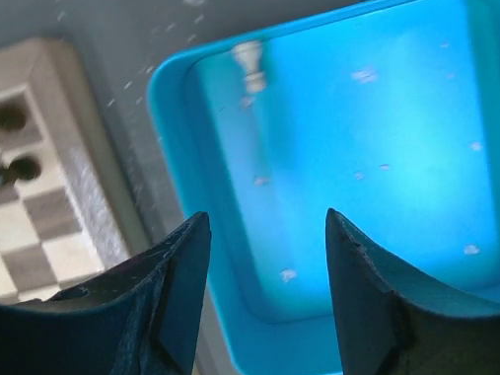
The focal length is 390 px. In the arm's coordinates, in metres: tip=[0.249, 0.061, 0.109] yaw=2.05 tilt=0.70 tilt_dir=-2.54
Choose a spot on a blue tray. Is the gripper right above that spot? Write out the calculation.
Blue tray: at (231, 253)
Where the gripper would land: (286, 172)
Gap right in the picture ≈ -0.036 m
Gap up in the picture ≈ -0.057 m
Picture right, in the arm's axes = (cos(yaw), sin(yaw)) = (cos(2.05), sin(2.05)) = (-0.461, 0.887)
Picture up, in the arm's axes = (-sin(yaw), cos(yaw)) = (-0.887, -0.461)
Move = gap right · picture right + gap up · picture up = -0.036 · (-0.461, 0.887) + (-0.057) · (-0.887, -0.461) = (0.067, -0.006) m
Goal = tip + move = (0.249, 0.061) + (0.067, -0.006) = (0.316, 0.055) m
Distance to move = √(0.067² + (-0.006)²) = 0.067 m
Lined up (within 0.02 m)? 0.067 ≥ 0.02, so no
